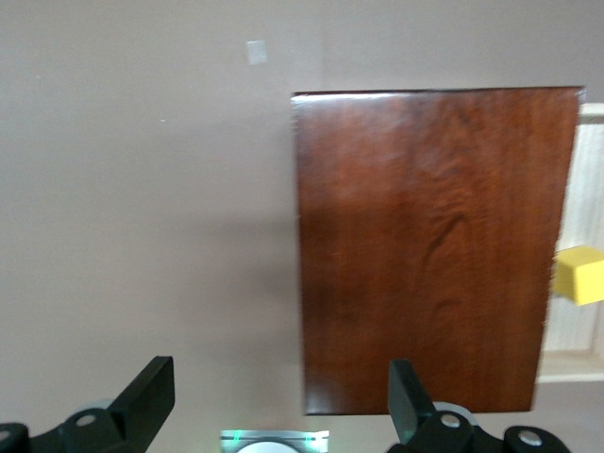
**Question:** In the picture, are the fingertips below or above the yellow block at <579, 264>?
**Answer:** below

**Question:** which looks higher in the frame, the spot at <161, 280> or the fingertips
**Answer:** the spot at <161, 280>

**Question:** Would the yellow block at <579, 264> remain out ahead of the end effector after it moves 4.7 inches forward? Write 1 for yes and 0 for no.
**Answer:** 1

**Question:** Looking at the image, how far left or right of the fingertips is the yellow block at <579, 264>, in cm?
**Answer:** right by 32.5

